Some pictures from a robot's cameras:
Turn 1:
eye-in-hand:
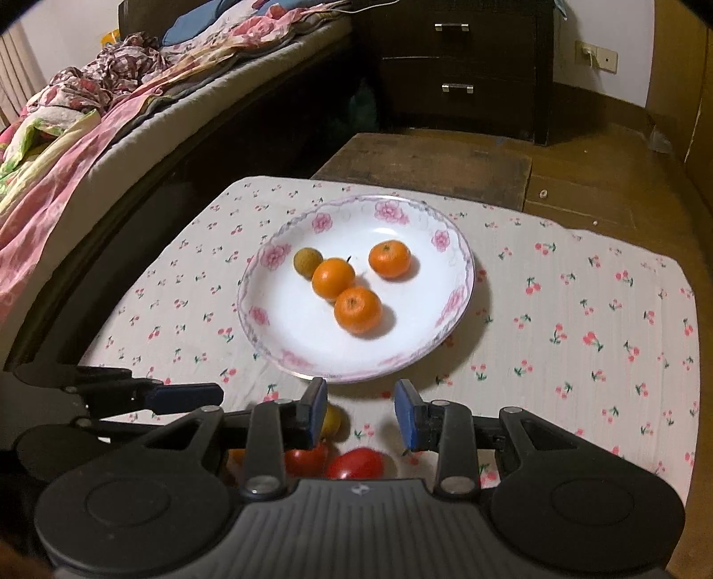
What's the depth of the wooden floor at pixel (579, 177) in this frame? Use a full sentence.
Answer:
In this image, the depth of the wooden floor at pixel (579, 177) is roughly 71.5 centimetres.
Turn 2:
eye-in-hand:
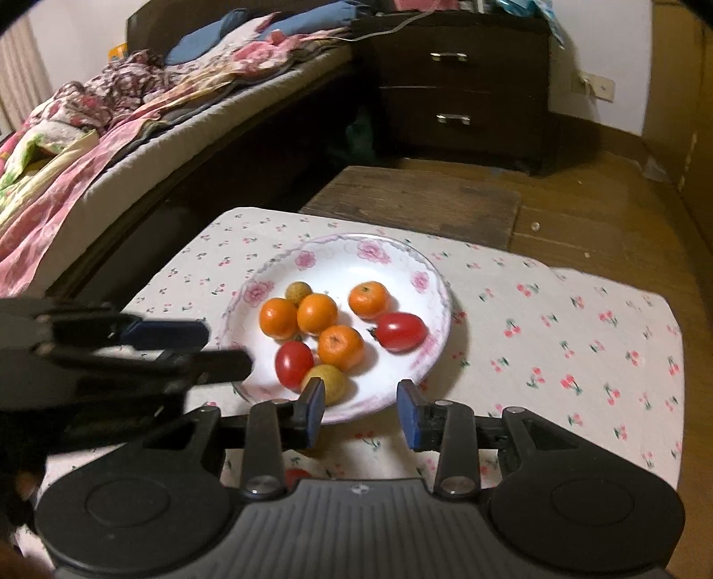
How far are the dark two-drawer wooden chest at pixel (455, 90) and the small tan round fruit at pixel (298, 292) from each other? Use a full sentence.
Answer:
From the dark two-drawer wooden chest at pixel (455, 90) to the small tan round fruit at pixel (298, 292) it is 85.1 centimetres.
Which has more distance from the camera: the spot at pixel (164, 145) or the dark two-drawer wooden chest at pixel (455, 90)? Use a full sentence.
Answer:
Of the dark two-drawer wooden chest at pixel (455, 90) and the spot at pixel (164, 145), the one with the larger depth is the dark two-drawer wooden chest at pixel (455, 90).
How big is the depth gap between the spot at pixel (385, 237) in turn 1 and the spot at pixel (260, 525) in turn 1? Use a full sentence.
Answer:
The spot at pixel (385, 237) in turn 1 is farther from the camera than the spot at pixel (260, 525) in turn 1 by 25.9 centimetres.
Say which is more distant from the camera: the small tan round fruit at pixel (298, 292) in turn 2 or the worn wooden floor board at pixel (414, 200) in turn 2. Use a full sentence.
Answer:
When the small tan round fruit at pixel (298, 292) in turn 2 and the worn wooden floor board at pixel (414, 200) in turn 2 are compared by camera distance, the farther is the worn wooden floor board.
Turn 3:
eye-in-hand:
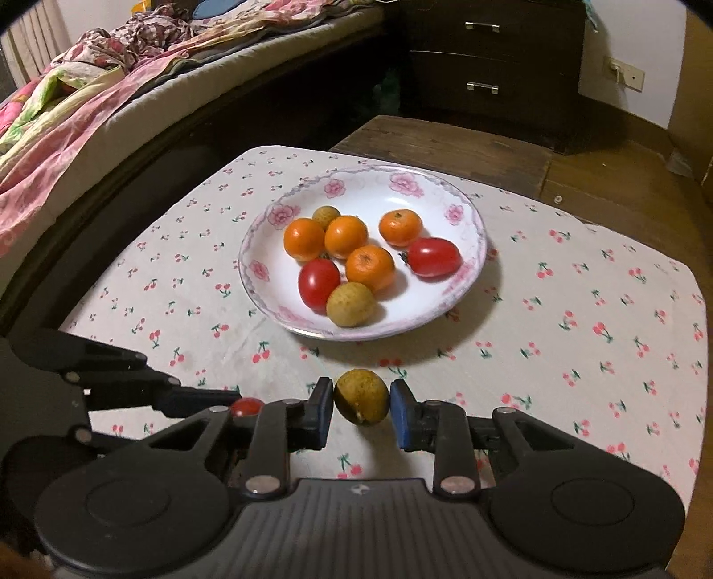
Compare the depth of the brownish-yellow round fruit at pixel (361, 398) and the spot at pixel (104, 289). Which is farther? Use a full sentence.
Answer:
Checking the brownish-yellow round fruit at pixel (361, 398) against the spot at pixel (104, 289), the farther from the camera turns out to be the spot at pixel (104, 289).
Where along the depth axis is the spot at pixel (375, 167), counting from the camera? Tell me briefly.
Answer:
The depth of the spot at pixel (375, 167) is 29.4 centimetres.
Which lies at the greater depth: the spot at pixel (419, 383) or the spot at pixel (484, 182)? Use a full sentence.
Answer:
Between the spot at pixel (419, 383) and the spot at pixel (484, 182), the greater distance from the camera belongs to the spot at pixel (484, 182).
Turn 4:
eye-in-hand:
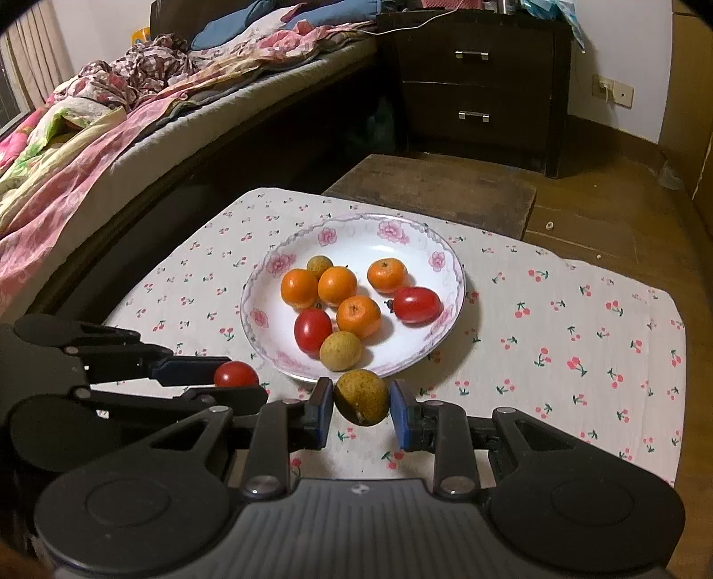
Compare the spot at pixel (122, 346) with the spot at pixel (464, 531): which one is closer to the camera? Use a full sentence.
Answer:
Of the spot at pixel (122, 346) and the spot at pixel (464, 531), nearest the camera position is the spot at pixel (464, 531).
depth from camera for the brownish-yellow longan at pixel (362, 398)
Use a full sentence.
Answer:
From where the picture was taken, the brownish-yellow longan at pixel (362, 398) is about 13.7 centimetres away.
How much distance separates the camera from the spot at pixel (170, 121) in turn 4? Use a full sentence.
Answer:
The estimated depth of the spot at pixel (170, 121) in turn 4 from the camera is 39.5 centimetres.
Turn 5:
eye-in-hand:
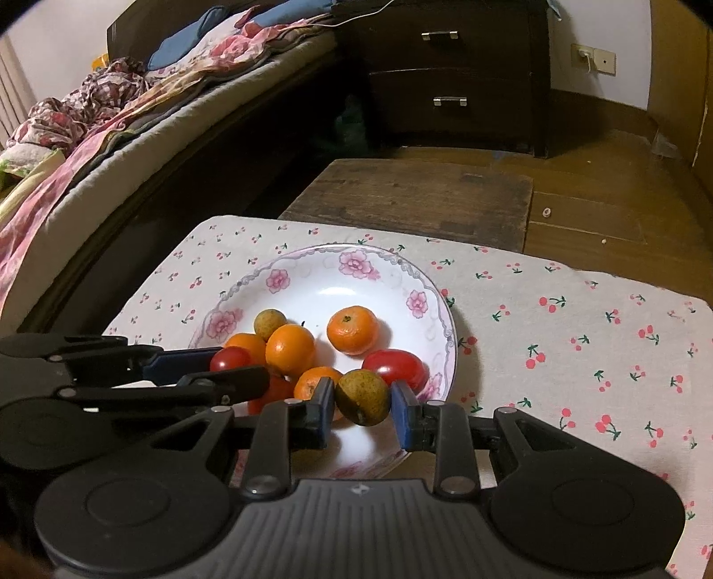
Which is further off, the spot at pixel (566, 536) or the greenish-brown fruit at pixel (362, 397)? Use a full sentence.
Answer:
Seen from the camera, of the spot at pixel (566, 536) and the greenish-brown fruit at pixel (362, 397) the further one is the greenish-brown fruit at pixel (362, 397).
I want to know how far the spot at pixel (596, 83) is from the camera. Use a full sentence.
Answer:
From the lens, the spot at pixel (596, 83) is about 75.3 centimetres away.
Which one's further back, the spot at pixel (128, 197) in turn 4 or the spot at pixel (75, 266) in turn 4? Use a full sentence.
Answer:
When the spot at pixel (128, 197) in turn 4 and the spot at pixel (75, 266) in turn 4 are compared by camera distance, the farther is the spot at pixel (128, 197) in turn 4.
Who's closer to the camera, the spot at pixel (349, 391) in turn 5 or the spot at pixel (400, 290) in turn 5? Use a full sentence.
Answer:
Comparing the spot at pixel (349, 391) in turn 5 with the spot at pixel (400, 290) in turn 5, the nearer to the camera is the spot at pixel (349, 391) in turn 5.
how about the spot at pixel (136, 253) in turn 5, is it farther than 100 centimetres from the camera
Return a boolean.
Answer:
False
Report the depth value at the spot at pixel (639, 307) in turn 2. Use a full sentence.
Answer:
The picture puts the spot at pixel (639, 307) in turn 2 at a depth of 23.0 centimetres.
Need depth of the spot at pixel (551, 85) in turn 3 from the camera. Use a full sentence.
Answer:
The spot at pixel (551, 85) in turn 3 appears at a camera distance of 65.0 centimetres.
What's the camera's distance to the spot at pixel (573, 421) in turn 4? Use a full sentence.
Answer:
The camera sees the spot at pixel (573, 421) in turn 4 at a depth of 19.4 centimetres.
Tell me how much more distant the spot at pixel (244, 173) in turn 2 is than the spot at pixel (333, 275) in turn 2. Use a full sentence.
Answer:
The front-to-back separation from the spot at pixel (333, 275) in turn 2 back to the spot at pixel (244, 173) in turn 2 is 25.1 centimetres.
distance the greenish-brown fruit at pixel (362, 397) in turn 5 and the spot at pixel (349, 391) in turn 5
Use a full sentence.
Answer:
A straight line from the greenish-brown fruit at pixel (362, 397) in turn 5 to the spot at pixel (349, 391) in turn 5 would be 0.7 centimetres long.
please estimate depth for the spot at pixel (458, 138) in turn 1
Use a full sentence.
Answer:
The picture puts the spot at pixel (458, 138) in turn 1 at a depth of 90.2 centimetres.
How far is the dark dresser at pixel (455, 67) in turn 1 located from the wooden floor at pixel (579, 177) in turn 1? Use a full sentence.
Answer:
The dark dresser at pixel (455, 67) in turn 1 and the wooden floor at pixel (579, 177) in turn 1 are 47.0 centimetres apart.
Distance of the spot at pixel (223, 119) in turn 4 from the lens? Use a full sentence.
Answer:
The camera is separated from the spot at pixel (223, 119) in turn 4 by 45.9 centimetres.
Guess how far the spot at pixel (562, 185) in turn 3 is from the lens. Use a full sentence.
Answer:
In camera coordinates, the spot at pixel (562, 185) in turn 3 has a depth of 71.4 centimetres.
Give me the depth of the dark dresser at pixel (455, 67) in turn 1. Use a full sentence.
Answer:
By my estimate, the dark dresser at pixel (455, 67) in turn 1 is 73.4 centimetres from the camera.
